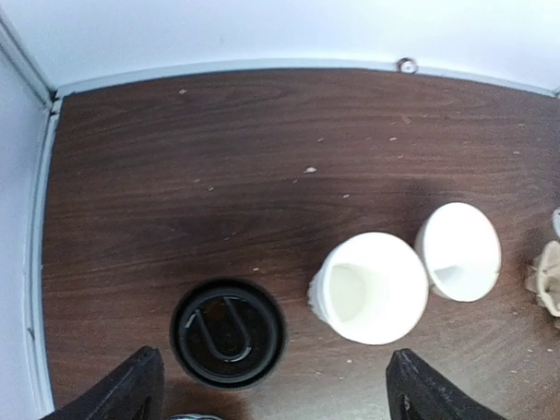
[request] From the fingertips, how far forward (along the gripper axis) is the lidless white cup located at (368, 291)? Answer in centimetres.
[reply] About 18.7 cm, forward only.
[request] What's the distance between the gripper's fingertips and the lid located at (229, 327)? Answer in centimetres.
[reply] Around 12.8 cm, I'd say.
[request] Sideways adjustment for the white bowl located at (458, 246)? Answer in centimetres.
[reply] My estimate is 23.9 cm right.
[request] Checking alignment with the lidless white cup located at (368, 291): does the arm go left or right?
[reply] My answer: right.
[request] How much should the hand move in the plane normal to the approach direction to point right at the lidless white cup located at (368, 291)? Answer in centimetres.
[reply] It's 9.9 cm right and 12.4 cm down in the gripper's frame.
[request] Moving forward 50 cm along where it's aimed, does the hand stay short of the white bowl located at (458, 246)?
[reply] nope
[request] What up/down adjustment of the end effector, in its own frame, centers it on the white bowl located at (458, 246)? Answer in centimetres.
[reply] For the arm to point straight at the white bowl located at (458, 246), its up/down shift in the tool frame is 10.6 cm down.
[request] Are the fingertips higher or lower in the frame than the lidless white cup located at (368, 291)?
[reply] The fingertips are lower in the frame.
